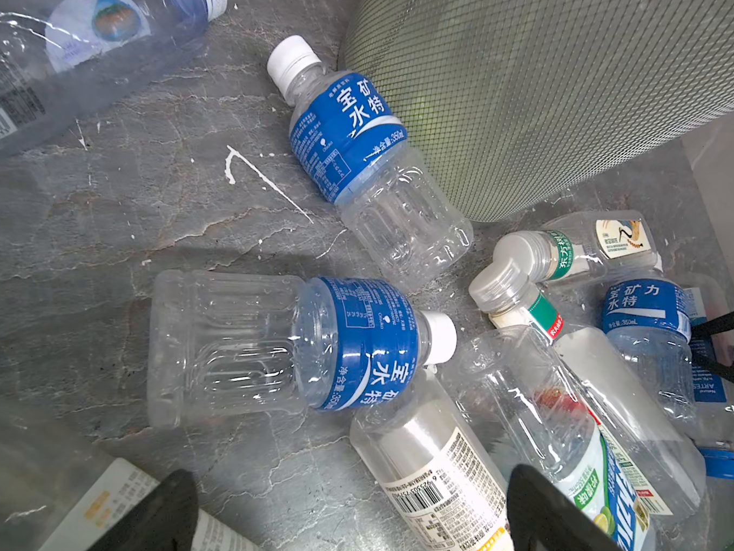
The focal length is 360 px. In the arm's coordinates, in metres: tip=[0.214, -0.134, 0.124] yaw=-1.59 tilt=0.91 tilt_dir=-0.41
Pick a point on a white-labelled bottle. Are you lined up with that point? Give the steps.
White-labelled bottle: at (421, 451)
Spot straight below the gripper: (253, 462)
Offset right in the picture ≈ 0.070 m
Offset up in the picture ≈ 0.005 m
Picture right, in the arm's axes = (cos(yaw), sin(yaw)) = (cos(-1.59), sin(-1.59)) = (-0.019, -1.000)
Picture up, in the arm's axes = (-sin(yaw), cos(yaw)) = (1.000, -0.019)
Move = offset right × picture right + offset up × picture up = 0.070 × (-0.019, -1.000) + 0.005 × (1.000, -0.019) = (0.004, -0.070) m
Goal = tip + move = (0.214, -0.134) + (0.004, -0.070) = (0.218, -0.204) m
Distance to move = √(0.004² + (-0.070)²) = 0.070 m
Lined up (within 0.02 m)? 0.070 ≥ 0.02, so no
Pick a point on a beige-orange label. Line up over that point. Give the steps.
Beige-orange label: at (450, 500)
Spot straight below the gripper: (253, 462)
Offset right in the picture ≈ 0.086 m
Offset up in the picture ≈ -0.016 m
Picture right, in the arm's axes = (cos(yaw), sin(yaw)) = (cos(-1.59), sin(-1.59)) = (-0.019, -1.000)
Picture up, in the arm's axes = (-sin(yaw), cos(yaw)) = (1.000, -0.019)
Move = offset right × picture right + offset up × picture up = 0.086 × (-0.019, -1.000) + (-0.016) × (1.000, -0.019) = (-0.018, -0.086) m
Goal = tip + move = (0.214, -0.134) + (-0.018, -0.086) = (0.196, -0.220) m
Distance to move = √((-0.018)² + (-0.086)²) = 0.088 m
Lined up before the move (within 0.02 m)? 0.088 ≥ 0.02, so no
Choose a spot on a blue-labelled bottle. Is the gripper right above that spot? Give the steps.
Blue-labelled bottle: at (352, 151)
Spot straight below the gripper: (253, 462)
Offset right in the picture ≈ 0.029 m
Offset up in the picture ≈ 0.154 m
Picture right, in the arm's axes = (cos(yaw), sin(yaw)) = (cos(-1.59), sin(-1.59)) = (-0.019, -1.000)
Picture up, in the arm's axes = (-sin(yaw), cos(yaw)) = (1.000, -0.019)
Move = offset right × picture right + offset up × picture up = 0.029 × (-0.019, -1.000) + 0.154 × (1.000, -0.019) = (0.153, -0.032) m
Goal = tip + move = (0.214, -0.134) + (0.153, -0.032) = (0.367, -0.166) m
Distance to move = √(0.153² + (-0.032)²) = 0.156 m
Lined up (within 0.02 m)? 0.156 ≥ 0.02, so no
